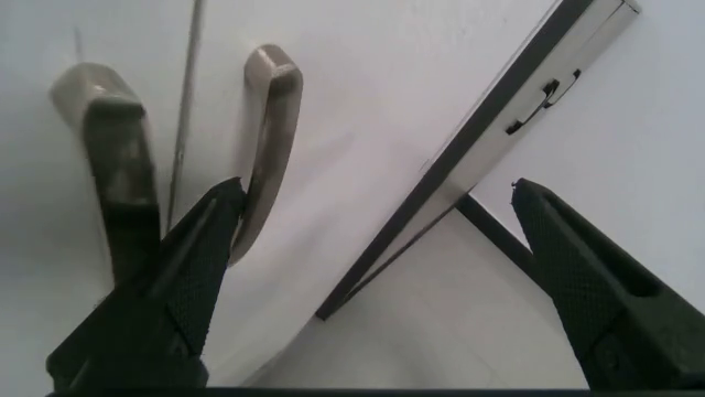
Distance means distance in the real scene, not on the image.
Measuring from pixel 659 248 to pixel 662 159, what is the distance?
262 mm

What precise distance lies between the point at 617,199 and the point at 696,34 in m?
0.416

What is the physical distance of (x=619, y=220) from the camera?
3.317 ft

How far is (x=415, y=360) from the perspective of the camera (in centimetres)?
85.9

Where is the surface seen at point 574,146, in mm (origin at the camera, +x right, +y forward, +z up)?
(632, 995, 161)

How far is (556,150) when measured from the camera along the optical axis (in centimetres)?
102.1

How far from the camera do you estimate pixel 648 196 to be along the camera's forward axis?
3.134 feet

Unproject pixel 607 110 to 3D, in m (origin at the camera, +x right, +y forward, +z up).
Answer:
(0.674, 0.923, 0.241)

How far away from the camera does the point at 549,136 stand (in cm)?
101.8

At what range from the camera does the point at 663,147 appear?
0.894 meters

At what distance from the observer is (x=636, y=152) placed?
92.8cm

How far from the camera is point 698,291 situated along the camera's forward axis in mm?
993

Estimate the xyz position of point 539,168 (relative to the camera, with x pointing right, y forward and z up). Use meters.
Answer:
(0.569, 1.064, 0.106)

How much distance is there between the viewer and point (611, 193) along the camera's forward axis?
0.995 metres
